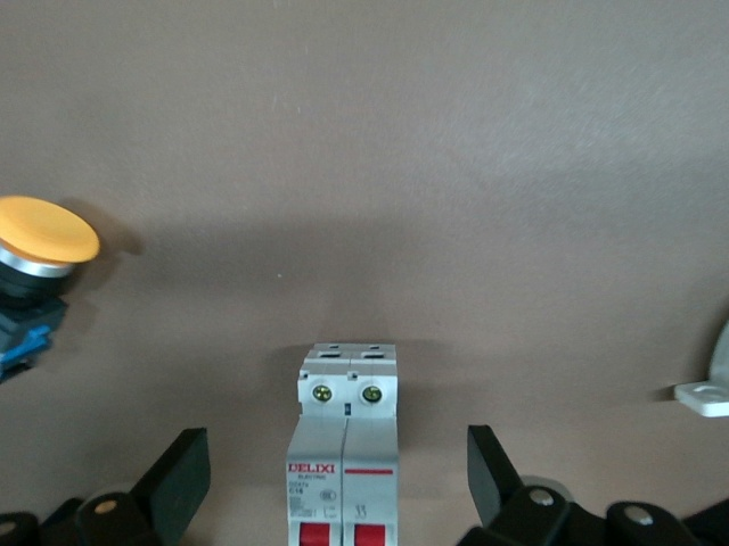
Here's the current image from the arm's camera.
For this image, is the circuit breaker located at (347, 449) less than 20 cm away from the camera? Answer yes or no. yes
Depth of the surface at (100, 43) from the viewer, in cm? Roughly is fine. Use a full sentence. The surface at (100, 43) is at a depth of 18 cm.
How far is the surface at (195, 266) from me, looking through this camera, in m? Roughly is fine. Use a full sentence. From the viewpoint of this photo, the surface at (195, 266) is 0.19 m away.
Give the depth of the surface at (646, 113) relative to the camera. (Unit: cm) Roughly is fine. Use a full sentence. The camera sees the surface at (646, 113) at a depth of 17 cm.
